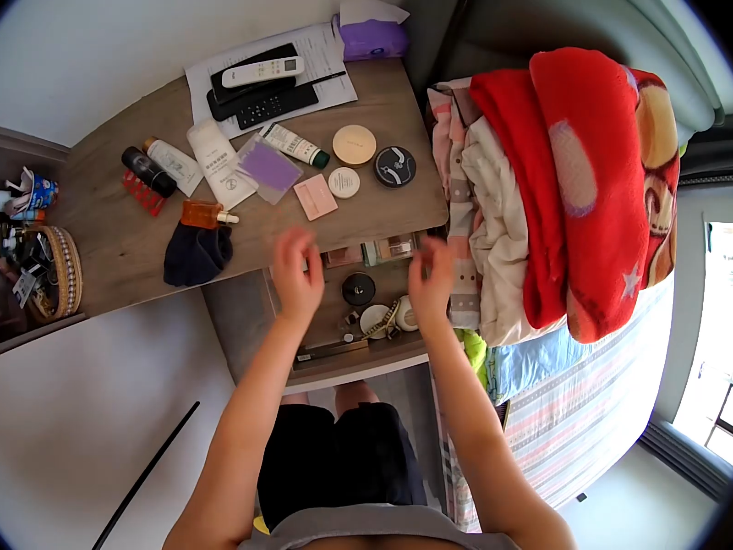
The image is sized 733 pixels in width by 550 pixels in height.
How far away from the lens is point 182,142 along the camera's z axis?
397 millimetres

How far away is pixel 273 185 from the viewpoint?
1.408 feet

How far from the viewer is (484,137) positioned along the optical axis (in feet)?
1.107

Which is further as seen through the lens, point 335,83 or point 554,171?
point 335,83

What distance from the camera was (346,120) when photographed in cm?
44.2

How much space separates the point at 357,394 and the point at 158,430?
599 millimetres

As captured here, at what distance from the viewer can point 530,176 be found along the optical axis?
30.4 cm

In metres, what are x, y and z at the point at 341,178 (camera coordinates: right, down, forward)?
(-0.039, -0.155, 0.435)

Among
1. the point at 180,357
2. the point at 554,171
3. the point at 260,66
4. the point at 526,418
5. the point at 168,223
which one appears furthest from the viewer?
the point at 526,418

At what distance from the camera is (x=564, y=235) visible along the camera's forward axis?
0.331m

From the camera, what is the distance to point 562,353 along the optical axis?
0.716 m

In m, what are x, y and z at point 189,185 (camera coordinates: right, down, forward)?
(-0.315, -0.162, 0.414)

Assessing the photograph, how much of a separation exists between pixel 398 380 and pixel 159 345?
108.5cm

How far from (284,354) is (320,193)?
10.02 inches

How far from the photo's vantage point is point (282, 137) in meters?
0.414

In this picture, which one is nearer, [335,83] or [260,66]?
[260,66]

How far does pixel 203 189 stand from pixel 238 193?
72 millimetres

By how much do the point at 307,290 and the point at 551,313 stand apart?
0.384 metres

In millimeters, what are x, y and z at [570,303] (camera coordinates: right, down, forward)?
(327, 45, 363)

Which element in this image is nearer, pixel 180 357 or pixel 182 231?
pixel 182 231

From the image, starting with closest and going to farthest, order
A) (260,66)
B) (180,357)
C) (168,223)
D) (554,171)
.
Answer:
(554,171) → (260,66) → (168,223) → (180,357)

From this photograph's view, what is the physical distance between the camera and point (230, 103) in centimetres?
39.4

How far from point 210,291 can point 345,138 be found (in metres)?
1.105
